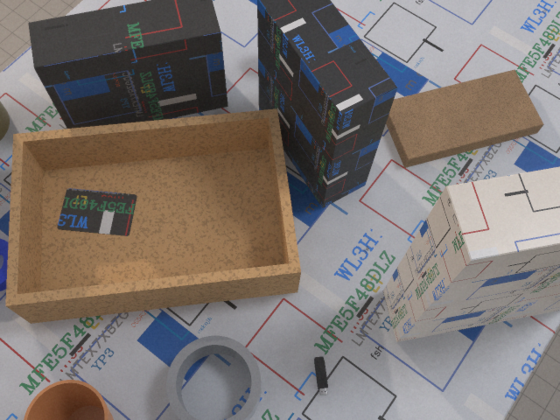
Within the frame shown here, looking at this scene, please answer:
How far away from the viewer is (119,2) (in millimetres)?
891

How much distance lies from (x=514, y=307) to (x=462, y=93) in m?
0.30

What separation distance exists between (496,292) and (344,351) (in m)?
0.20

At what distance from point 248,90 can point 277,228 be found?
200 mm

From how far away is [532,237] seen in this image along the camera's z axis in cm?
46.1

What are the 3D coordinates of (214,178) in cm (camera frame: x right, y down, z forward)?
(-8.0, -3.9, 78.2)

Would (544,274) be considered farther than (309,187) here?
No

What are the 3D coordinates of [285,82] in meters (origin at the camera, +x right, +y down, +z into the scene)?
(0.006, -0.135, 0.675)

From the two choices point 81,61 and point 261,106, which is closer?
point 81,61

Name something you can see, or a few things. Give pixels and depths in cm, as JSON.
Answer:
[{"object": "box", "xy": [131, 62], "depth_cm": 69.9}]

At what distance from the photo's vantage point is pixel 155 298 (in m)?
0.68

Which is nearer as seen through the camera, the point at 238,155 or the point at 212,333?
the point at 212,333

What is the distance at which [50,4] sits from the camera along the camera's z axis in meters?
1.76

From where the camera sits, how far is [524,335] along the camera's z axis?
716mm

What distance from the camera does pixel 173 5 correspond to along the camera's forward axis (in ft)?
2.31

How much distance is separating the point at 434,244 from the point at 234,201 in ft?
1.01

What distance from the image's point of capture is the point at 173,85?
755 millimetres

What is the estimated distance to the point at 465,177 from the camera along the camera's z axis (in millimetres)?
794
